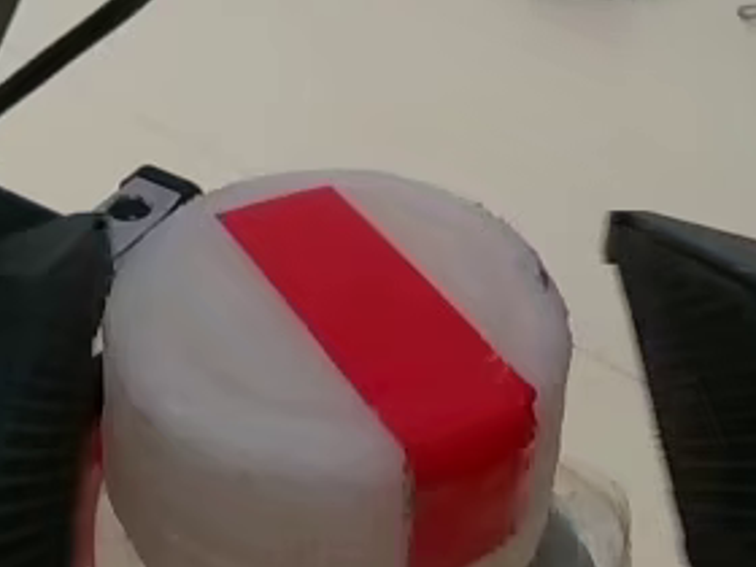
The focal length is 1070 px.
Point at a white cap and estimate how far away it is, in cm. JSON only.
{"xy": [338, 346], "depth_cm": 8.7}
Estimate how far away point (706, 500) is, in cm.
7.9
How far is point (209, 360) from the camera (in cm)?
8.7
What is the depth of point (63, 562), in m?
0.079
